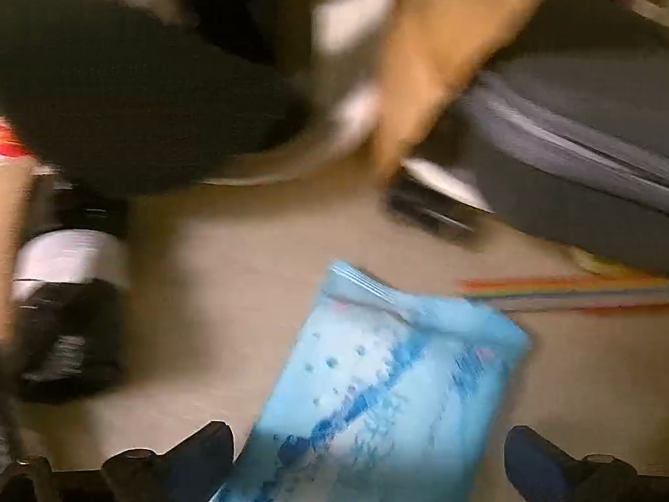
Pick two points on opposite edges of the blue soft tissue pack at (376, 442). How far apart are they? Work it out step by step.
Physical span ≈ 7.3 cm
Endpoints: (267, 399), (471, 480)
Span in the image = √((471 - 267)² + (480 - 399)²) = 219 px
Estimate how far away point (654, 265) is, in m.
0.165
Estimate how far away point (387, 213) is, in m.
0.205
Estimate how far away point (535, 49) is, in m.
0.141
